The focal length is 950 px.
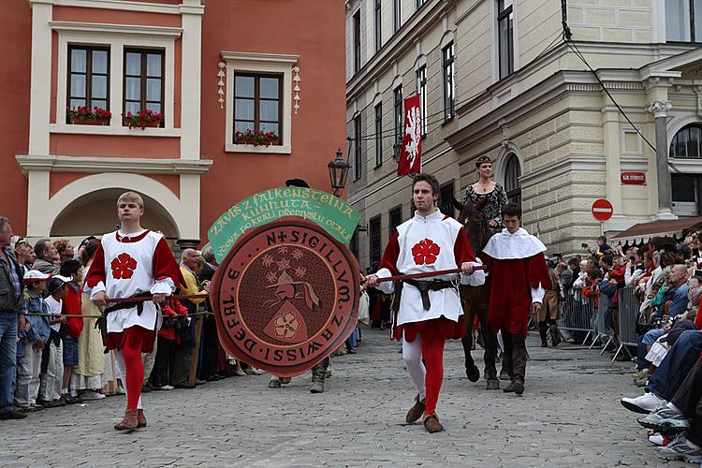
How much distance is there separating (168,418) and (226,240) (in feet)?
5.87

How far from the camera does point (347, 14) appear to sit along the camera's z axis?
4509 centimetres

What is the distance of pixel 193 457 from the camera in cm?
666

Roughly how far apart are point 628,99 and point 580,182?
7.56ft

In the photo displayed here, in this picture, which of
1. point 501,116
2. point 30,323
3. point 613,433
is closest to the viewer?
point 613,433

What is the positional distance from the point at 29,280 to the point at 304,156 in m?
12.7

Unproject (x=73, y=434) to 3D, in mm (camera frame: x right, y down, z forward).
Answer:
(-2356, 1705, 8078)

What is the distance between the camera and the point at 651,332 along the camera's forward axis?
36.3 feet

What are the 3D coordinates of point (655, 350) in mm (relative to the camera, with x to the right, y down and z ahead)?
(3017, 1154, 9422)

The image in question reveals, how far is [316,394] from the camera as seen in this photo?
36.4ft

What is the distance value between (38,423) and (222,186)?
13283 millimetres

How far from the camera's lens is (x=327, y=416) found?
8906 mm

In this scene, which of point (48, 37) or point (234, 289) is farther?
point (48, 37)

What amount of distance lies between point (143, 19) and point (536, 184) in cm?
1070

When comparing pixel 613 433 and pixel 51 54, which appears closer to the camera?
pixel 613 433

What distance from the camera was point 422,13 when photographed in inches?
1347

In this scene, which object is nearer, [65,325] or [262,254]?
[262,254]

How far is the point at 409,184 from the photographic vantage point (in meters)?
35.1

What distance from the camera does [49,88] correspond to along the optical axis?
2044 centimetres

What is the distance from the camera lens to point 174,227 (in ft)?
72.2

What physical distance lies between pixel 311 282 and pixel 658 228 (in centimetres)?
1448

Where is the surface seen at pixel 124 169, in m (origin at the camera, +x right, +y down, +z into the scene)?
(-4.97, -1.41, 20.91)

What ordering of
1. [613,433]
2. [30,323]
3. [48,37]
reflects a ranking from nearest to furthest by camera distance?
[613,433] < [30,323] < [48,37]
